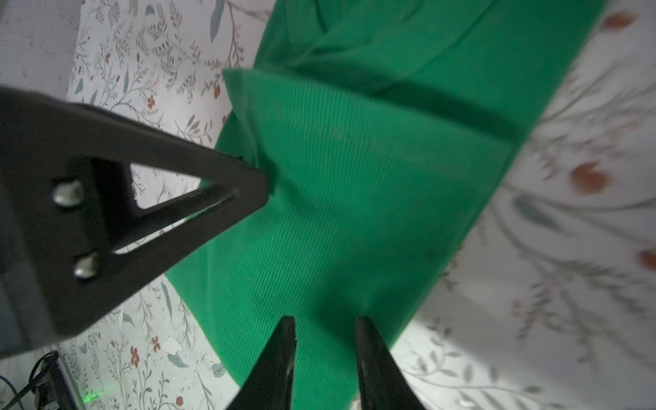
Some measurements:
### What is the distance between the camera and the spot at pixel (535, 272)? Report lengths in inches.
Around 3.7 in

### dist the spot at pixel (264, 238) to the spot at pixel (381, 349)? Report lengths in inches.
Around 2.6 in

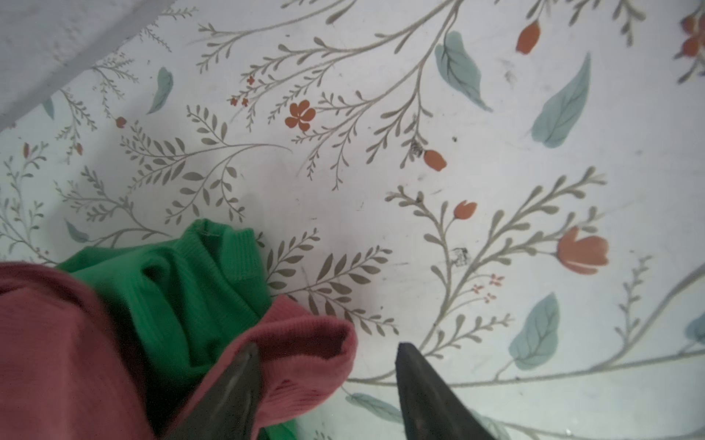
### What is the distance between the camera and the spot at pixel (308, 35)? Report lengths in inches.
Around 4.7 in

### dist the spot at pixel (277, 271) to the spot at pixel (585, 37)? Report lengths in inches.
Around 6.1 in

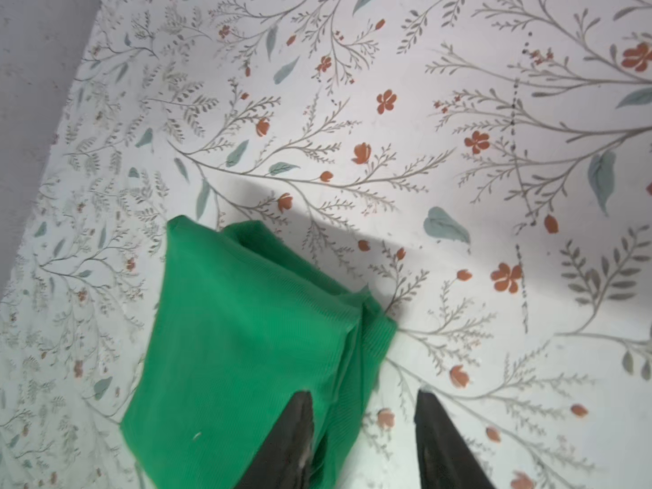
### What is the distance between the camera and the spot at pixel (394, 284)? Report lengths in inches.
Around 7.7 in

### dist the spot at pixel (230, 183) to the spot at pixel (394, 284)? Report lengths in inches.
Around 7.0 in

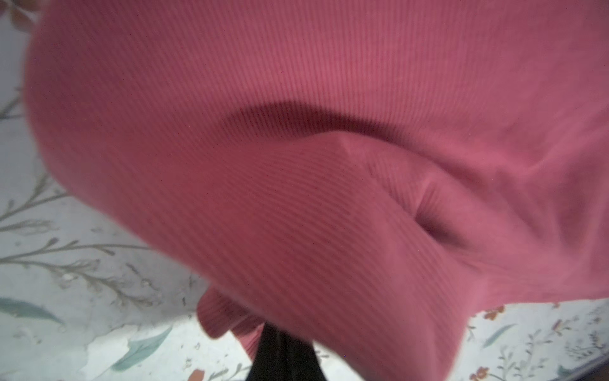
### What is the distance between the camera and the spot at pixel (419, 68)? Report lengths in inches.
Around 2.4 in

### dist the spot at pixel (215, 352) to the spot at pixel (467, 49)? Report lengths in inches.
Around 5.9 in

